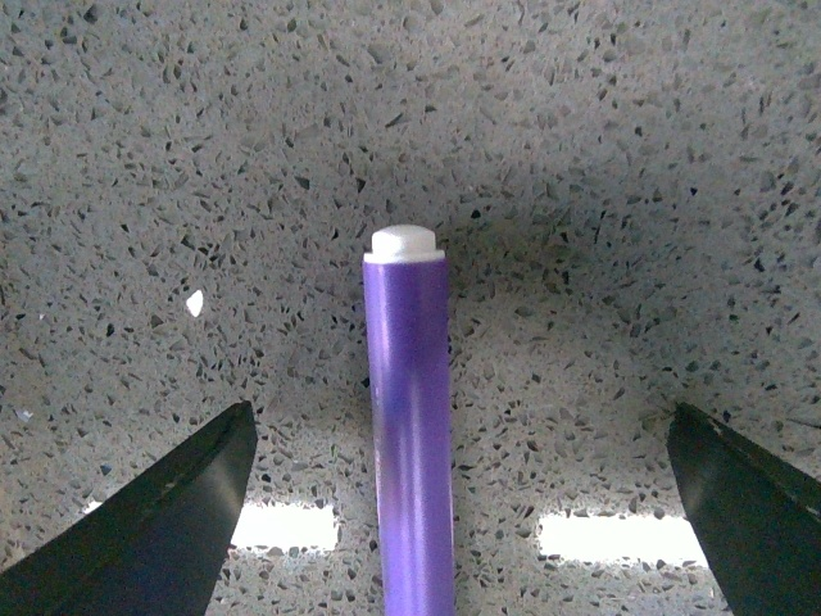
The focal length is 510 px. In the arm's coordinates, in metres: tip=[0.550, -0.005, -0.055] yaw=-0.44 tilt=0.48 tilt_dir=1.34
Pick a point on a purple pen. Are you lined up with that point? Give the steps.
Purple pen: pixel (406, 270)
Where the gripper would land: (455, 423)
Offset right in the image ≈ -0.010 m
Offset up in the image ≈ 0.030 m
Image right, in the arm's axes = (cos(yaw), sin(yaw)) = (cos(-0.44), sin(-0.44)) = (0.905, -0.426)
Image up, in the arm's axes = (-sin(yaw), cos(yaw)) = (0.426, 0.905)
Move = offset right · image right + offset up · image up = -0.010 · (0.905, -0.426) + 0.030 · (0.426, 0.905) = (0.004, 0.031) m
New position = tip + move = (0.550, -0.005) + (0.004, 0.031) = (0.554, 0.026) m
Distance to move = √(0.004² + 0.031²) = 0.031 m
Lined up (within 0.02 m)? 0.031 ≥ 0.02, so no
